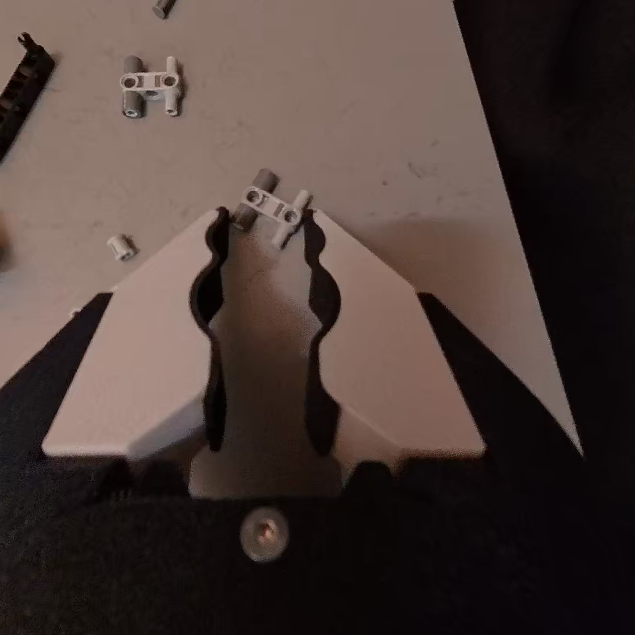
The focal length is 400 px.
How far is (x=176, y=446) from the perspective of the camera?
70mm

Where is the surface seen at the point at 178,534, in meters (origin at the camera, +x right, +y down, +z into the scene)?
(-0.018, 0.026, 0.053)

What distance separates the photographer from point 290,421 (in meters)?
0.147

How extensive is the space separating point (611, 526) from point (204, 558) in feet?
0.177

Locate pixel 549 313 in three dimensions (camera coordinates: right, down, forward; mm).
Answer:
(86, -4, 167)

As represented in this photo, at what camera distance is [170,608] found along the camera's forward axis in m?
0.048

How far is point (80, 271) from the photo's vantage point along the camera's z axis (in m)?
0.142

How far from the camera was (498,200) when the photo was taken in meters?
0.161

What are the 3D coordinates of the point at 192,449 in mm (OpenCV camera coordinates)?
(-23, 23, 74)

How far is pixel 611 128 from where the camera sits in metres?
0.149

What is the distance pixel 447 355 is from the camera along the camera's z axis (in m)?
0.086

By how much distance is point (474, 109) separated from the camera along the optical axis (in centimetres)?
16.2

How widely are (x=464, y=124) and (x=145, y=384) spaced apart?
0.156 metres

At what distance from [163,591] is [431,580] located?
0.030 metres

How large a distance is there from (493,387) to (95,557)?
67mm

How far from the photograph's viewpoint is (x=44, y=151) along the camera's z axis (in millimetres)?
143
